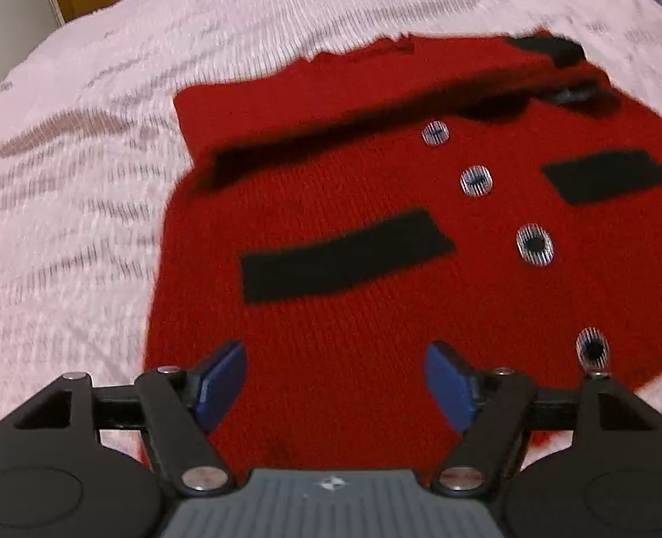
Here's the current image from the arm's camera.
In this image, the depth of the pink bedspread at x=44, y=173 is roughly 423 millimeters.
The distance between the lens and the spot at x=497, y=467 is 64 millimeters.
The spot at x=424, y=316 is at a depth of 220 millimeters.
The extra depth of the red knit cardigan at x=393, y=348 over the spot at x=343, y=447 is 29 millimeters.
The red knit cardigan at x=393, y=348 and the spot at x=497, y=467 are 147 millimeters apart.
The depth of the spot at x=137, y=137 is 441 millimeters.
